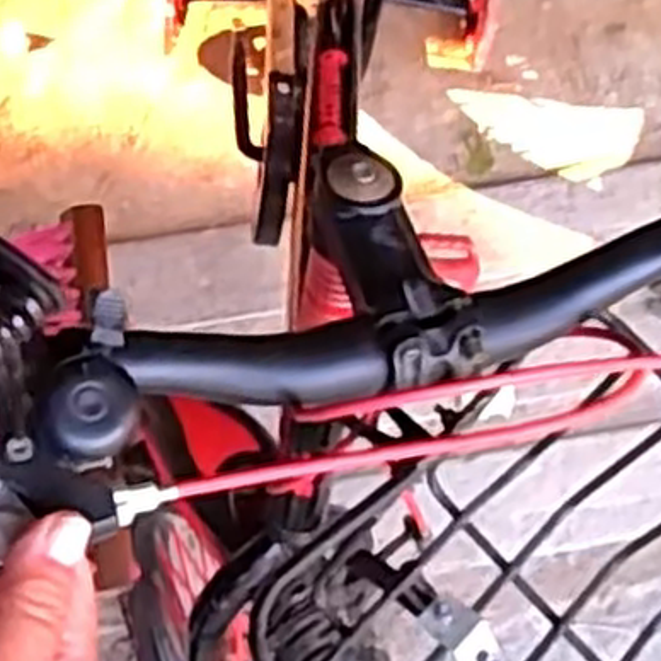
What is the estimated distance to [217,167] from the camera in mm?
1348

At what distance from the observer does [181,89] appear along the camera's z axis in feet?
4.513

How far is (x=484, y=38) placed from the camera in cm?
137.3

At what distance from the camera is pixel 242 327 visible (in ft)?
4.180

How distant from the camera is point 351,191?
0.478 meters

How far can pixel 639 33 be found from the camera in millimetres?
1432

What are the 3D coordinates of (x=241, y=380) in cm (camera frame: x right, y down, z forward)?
(-3.3, 1.8, 43.1)

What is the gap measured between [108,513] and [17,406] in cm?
4.7

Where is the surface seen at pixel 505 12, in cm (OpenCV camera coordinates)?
(21.9, -39.7, 142.8)

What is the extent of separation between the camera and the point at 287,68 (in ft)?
3.336

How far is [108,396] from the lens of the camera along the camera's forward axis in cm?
37.0

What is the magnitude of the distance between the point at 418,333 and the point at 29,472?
0.509 feet

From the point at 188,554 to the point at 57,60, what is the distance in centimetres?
67.0

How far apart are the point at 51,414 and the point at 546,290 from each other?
8.26 inches

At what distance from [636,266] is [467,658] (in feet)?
0.818

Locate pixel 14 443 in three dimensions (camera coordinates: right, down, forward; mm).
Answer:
(-102, 36, 377)

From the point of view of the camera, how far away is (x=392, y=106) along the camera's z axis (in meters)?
1.409
